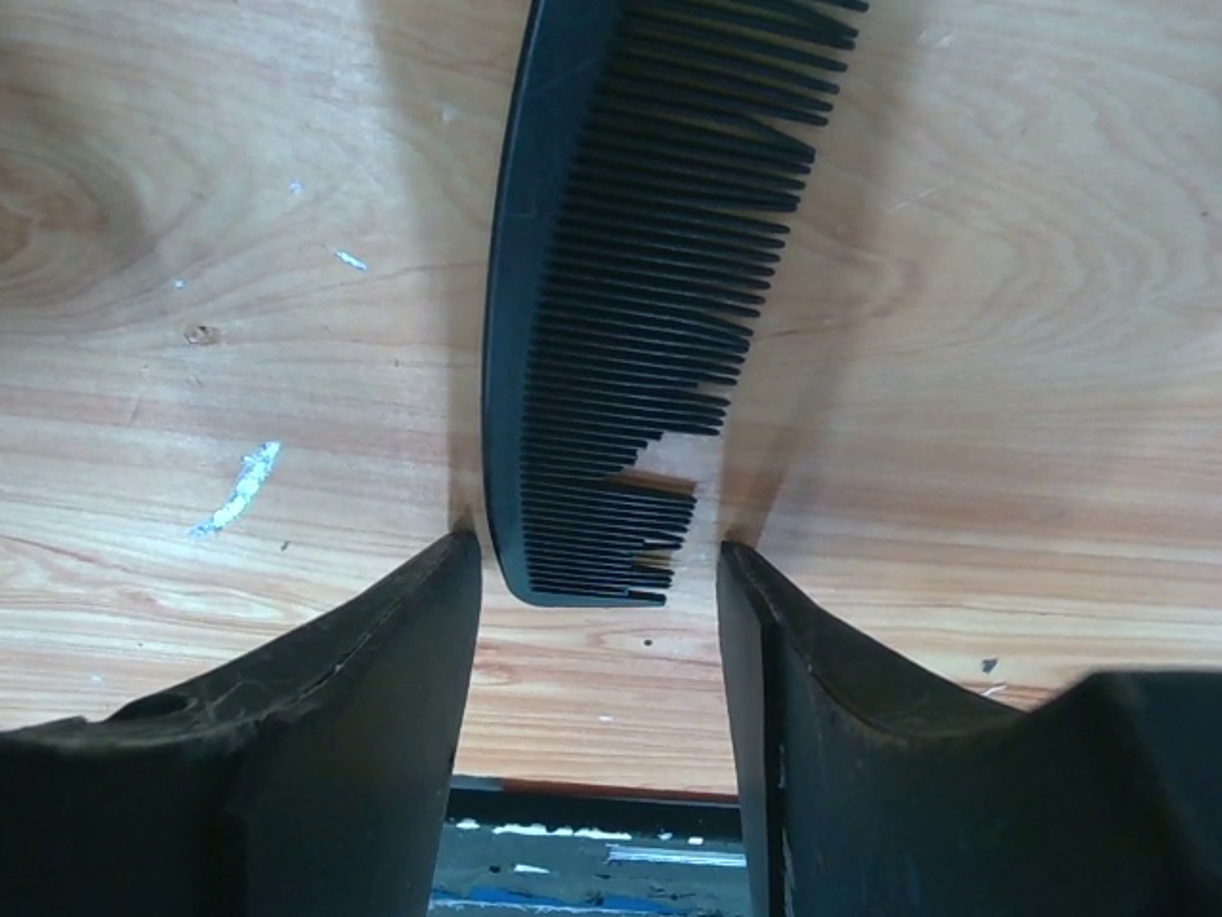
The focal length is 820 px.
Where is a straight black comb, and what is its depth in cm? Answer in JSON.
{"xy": [655, 170], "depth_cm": 9.5}
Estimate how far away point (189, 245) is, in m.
0.105
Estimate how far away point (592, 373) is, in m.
0.116
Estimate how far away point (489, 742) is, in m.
0.206
